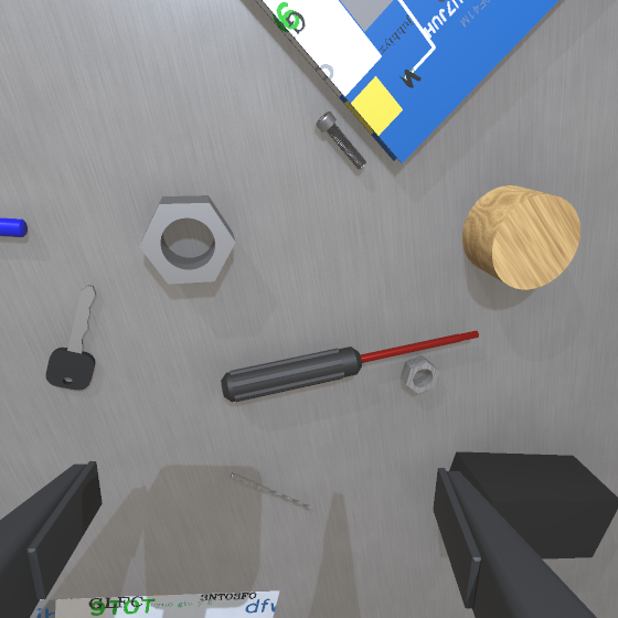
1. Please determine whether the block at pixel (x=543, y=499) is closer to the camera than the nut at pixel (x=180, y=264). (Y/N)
N
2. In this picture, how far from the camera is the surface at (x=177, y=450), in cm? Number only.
24.8
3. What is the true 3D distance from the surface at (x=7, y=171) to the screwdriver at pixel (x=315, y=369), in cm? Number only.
14.9
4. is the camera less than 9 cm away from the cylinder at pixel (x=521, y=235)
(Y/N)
N
